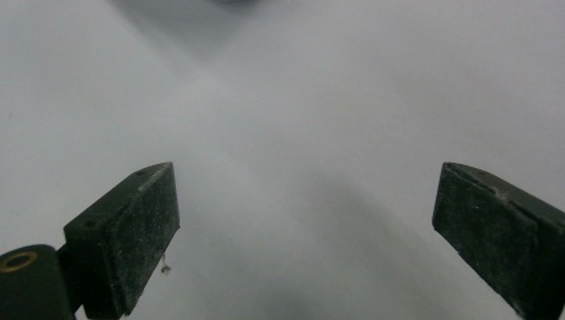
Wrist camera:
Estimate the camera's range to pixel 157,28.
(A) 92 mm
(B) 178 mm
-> B
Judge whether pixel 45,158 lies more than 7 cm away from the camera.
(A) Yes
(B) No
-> A
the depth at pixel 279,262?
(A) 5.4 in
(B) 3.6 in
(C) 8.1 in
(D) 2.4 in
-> A
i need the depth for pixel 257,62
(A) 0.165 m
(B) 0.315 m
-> A
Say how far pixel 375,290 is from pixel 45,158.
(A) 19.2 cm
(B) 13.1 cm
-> A
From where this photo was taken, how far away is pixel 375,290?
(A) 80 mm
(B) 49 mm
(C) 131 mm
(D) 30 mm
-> C
